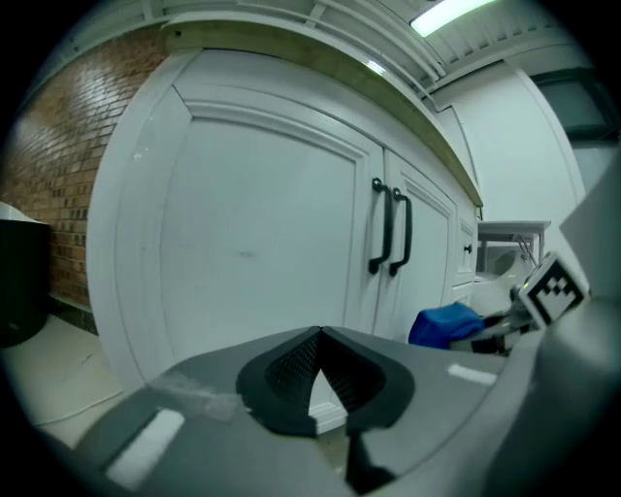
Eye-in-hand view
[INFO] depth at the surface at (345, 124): 15.1 centimetres
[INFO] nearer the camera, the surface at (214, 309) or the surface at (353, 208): the surface at (214, 309)
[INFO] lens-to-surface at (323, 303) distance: 15.6 centimetres
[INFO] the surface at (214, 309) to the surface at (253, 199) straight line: 10.6 centimetres
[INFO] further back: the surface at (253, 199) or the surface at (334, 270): the surface at (334, 270)
